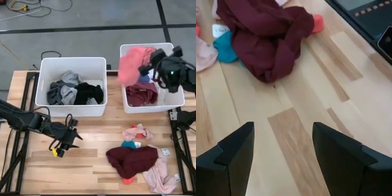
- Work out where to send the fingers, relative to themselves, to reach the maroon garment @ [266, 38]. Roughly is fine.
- left 0.01 m, up 0.05 m, forward 0.26 m
